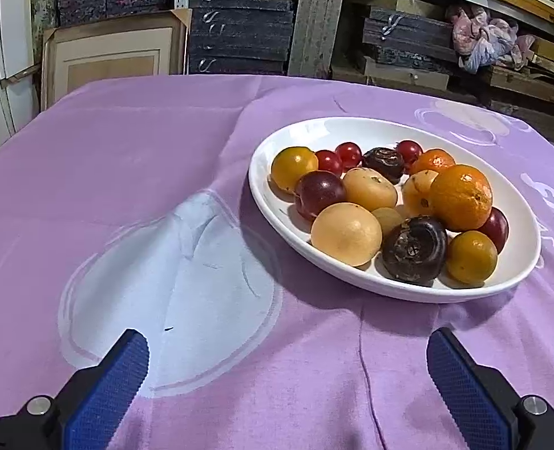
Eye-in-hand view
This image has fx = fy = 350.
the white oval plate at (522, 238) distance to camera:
247 mm
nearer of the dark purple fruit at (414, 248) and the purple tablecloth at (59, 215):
the dark purple fruit
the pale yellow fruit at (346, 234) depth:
215 mm
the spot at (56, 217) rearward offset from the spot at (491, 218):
43 mm
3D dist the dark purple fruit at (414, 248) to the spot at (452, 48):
1304 mm
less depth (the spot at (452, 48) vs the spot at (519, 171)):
the spot at (519, 171)
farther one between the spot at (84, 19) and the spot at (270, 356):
the spot at (84, 19)
